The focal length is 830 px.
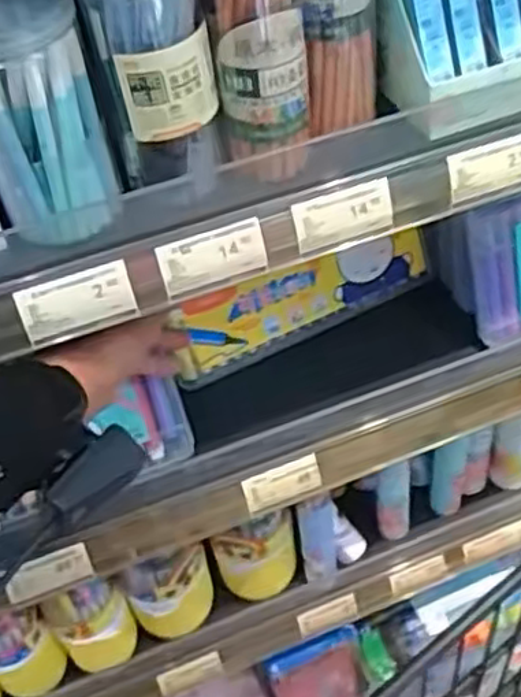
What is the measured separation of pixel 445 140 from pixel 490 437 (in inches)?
18.33

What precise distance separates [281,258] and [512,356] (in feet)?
0.964

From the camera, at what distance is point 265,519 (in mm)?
809

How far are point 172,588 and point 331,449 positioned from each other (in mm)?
222

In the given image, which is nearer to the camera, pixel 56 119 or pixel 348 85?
pixel 56 119

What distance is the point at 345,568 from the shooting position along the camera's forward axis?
898mm

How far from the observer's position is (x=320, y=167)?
1.642 ft

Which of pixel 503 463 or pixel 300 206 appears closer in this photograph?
pixel 300 206

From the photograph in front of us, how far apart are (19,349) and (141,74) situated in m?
0.179

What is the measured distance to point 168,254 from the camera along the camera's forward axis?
1.620 feet

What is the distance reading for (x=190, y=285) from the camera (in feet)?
1.656

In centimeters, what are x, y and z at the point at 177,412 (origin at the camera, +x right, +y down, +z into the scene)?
(-6.8, 5.1, 68.6)

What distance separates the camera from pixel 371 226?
1.727ft

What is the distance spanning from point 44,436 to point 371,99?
0.290 m

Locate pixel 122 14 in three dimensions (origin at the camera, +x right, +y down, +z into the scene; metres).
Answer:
(-0.070, -0.170, 0.406)

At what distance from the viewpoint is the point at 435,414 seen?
72.6cm

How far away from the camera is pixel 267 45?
0.437 meters

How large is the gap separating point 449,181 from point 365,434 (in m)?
0.261

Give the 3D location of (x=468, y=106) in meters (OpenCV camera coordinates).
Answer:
(0.132, -0.154, 0.508)

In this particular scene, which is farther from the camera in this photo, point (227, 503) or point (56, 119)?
point (227, 503)

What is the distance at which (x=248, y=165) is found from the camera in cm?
48.9

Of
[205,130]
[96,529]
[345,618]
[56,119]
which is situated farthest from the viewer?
[345,618]

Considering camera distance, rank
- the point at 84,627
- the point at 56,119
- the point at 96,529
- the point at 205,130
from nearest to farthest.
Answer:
the point at 56,119 < the point at 205,130 < the point at 96,529 < the point at 84,627
